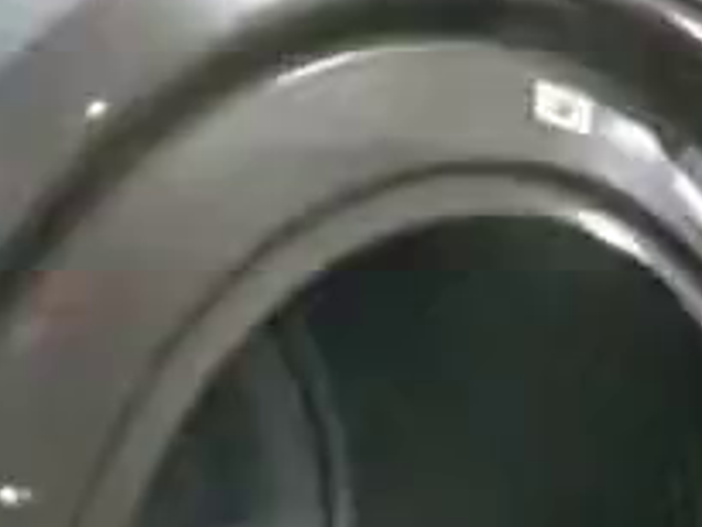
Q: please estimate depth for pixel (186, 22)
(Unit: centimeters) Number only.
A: 37.8
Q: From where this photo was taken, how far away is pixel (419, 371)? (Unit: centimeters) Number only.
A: 46.9
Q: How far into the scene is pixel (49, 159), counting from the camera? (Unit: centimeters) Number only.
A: 34.9
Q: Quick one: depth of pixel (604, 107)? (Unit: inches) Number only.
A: 19.7
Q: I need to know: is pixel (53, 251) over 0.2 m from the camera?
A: Yep
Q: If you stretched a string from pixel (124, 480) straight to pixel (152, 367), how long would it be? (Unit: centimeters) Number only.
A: 3.7
